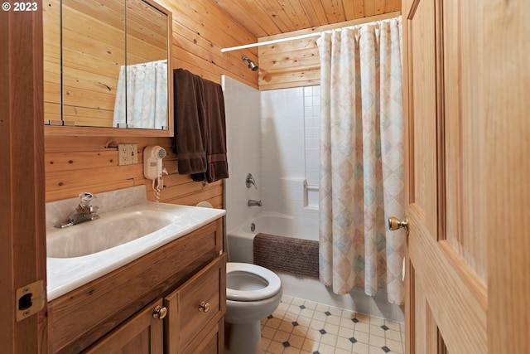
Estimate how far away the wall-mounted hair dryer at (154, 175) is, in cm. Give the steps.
Opposite edges: (154, 145), (157, 201)
Actual span ≈ 30.6 cm
Span in pixels = √((157 - 154)² + (201 - 145)²) = 56 px
Focal length ≈ 270 px
Distance = focal length · actual span / span in pixels = 270 · 30.6 / 56 = 147.5 cm
